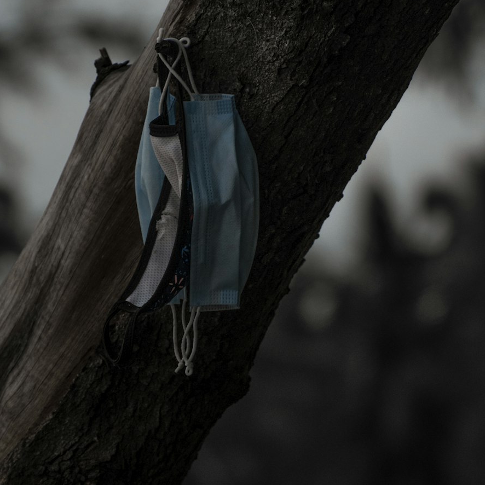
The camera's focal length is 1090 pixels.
### I'd like to know the width of the hanging face mask @ [189, 206].
About 3.8 in.

### What is the maximum extent of the hanging face mask @ [189, 206]?
About 10.4 in.

### Give me the depth of the hanging face mask @ [189, 206].
About 34.5 in.

